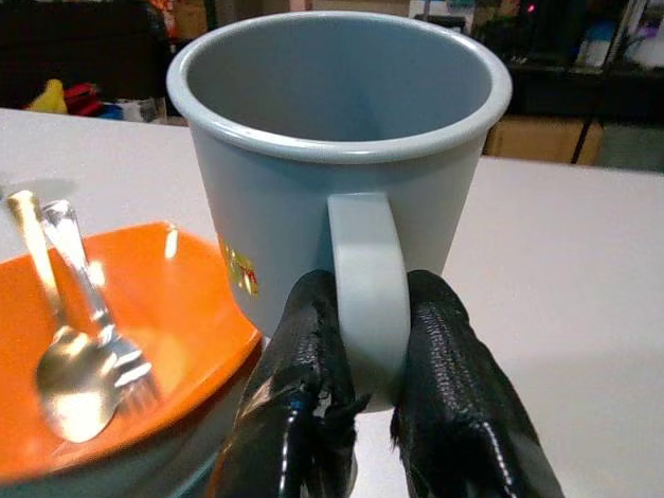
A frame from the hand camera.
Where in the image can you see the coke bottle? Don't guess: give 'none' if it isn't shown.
none
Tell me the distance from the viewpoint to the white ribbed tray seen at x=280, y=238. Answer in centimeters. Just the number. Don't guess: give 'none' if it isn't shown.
none
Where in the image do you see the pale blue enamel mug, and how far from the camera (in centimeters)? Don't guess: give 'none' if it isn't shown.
x=334, y=153, 8.1 centimetres
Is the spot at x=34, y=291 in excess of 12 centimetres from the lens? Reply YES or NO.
YES.
